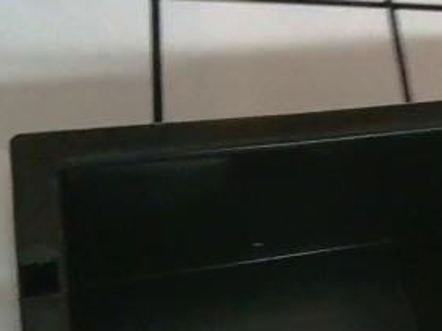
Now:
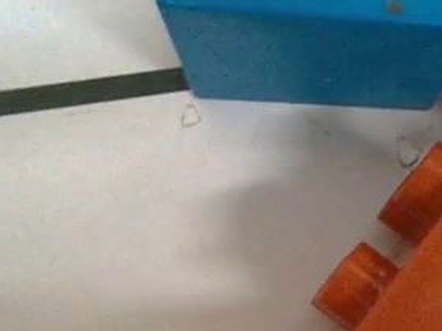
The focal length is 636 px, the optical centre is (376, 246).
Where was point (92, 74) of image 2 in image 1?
out of view
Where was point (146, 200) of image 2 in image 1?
out of view
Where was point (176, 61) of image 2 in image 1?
out of view
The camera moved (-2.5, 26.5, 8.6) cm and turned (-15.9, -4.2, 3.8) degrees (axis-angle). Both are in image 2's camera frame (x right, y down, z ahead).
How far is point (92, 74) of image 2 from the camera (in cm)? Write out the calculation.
In image 1: out of view, so can't triangulate
Depth ≈ 9.9 cm
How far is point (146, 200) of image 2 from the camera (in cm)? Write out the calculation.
In image 1: out of view, so can't triangulate
Depth ≈ 9.8 cm
